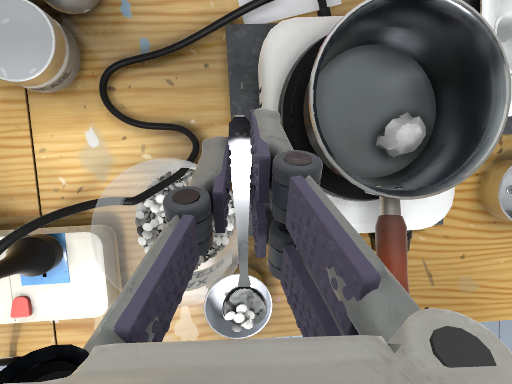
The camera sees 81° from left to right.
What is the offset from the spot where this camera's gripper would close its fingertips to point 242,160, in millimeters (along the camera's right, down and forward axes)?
(0, -5, 6)

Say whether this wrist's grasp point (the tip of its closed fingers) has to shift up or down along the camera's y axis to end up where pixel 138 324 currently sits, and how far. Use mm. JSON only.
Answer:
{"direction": "down", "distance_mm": 36}

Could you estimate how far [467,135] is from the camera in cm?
16.8

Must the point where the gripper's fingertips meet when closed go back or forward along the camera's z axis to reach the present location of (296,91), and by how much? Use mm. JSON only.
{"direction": "forward", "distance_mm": 62}

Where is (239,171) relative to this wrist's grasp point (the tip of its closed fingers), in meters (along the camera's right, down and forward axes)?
(-0.001, 0.000, 0.008)

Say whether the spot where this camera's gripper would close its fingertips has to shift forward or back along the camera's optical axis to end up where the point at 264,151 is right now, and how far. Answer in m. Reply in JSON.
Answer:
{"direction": "back", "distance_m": 0.034}

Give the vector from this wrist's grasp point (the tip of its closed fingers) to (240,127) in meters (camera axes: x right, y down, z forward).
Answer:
(0.000, -0.018, -0.003)

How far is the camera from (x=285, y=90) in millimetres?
195

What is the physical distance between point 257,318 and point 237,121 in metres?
0.144

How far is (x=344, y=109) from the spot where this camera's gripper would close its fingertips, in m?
0.099

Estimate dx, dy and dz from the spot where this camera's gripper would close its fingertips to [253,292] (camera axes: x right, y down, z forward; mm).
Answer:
(5, 76, 68)

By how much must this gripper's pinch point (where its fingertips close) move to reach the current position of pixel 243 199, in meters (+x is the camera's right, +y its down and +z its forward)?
(0.000, 0.013, 0.017)

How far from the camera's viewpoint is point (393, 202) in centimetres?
15.7

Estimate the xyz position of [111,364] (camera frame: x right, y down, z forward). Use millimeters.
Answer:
(-20, 23, 40)

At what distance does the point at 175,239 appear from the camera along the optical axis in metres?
0.079

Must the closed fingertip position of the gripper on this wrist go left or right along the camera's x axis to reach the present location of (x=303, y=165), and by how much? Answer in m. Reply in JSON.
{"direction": "right", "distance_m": 0.020}

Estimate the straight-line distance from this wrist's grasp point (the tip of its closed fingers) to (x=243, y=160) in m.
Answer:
0.008

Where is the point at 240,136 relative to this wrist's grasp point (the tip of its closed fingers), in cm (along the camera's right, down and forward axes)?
(0.0, -1.5, -0.1)
